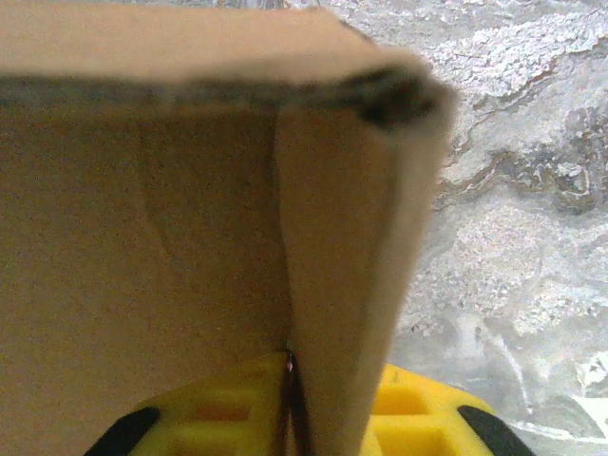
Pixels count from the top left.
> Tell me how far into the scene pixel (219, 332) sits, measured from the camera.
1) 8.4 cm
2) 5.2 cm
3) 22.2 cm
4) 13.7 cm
4
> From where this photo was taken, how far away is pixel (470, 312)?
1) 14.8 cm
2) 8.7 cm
1
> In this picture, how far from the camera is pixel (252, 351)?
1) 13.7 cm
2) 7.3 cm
1
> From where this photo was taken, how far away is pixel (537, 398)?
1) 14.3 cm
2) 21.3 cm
1
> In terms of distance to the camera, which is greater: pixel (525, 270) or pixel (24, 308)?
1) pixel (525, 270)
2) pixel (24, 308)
1
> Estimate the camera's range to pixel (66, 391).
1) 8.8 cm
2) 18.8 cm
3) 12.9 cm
3
